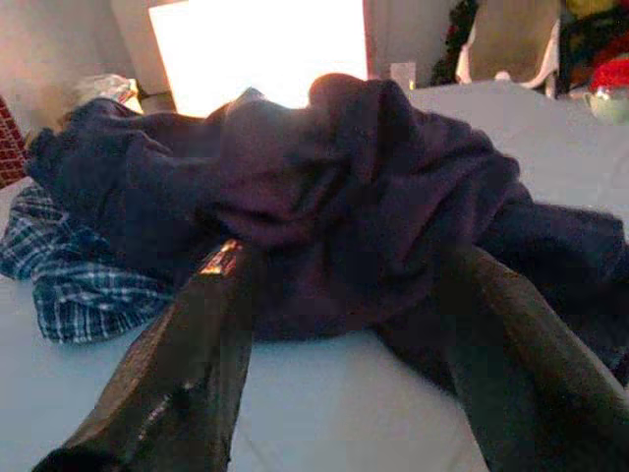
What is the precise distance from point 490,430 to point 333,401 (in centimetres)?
10.9

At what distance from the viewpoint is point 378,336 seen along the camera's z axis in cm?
19.8

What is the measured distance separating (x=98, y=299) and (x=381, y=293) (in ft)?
0.466

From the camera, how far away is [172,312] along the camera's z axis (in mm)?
67

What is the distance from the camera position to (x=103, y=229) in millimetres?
212

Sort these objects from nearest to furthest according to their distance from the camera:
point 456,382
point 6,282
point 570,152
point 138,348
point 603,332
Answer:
point 138,348 → point 456,382 → point 603,332 → point 6,282 → point 570,152

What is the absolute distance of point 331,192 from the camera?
18.0cm

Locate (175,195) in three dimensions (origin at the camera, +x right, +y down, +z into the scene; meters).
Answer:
(-0.062, -0.016, 0.174)

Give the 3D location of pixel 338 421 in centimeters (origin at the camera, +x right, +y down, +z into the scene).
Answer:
(1.0, 8.0, 16.6)

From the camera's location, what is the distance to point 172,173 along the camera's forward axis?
0.175 meters

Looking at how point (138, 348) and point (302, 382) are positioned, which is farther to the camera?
point (302, 382)

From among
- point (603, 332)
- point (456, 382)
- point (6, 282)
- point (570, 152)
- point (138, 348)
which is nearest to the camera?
point (138, 348)

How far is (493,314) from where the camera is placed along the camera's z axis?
68 mm

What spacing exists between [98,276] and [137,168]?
60 millimetres

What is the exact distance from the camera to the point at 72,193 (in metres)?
0.217

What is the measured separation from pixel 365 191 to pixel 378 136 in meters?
0.027

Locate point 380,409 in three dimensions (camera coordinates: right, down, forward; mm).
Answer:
(28, 75, 167)

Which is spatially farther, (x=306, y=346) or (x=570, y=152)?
(x=570, y=152)

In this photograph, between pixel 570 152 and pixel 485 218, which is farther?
pixel 570 152

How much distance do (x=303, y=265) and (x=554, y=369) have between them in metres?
0.125

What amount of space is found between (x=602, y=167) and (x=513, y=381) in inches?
15.96

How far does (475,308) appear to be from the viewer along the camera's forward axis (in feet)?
0.247

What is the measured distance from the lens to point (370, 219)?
0.566 feet
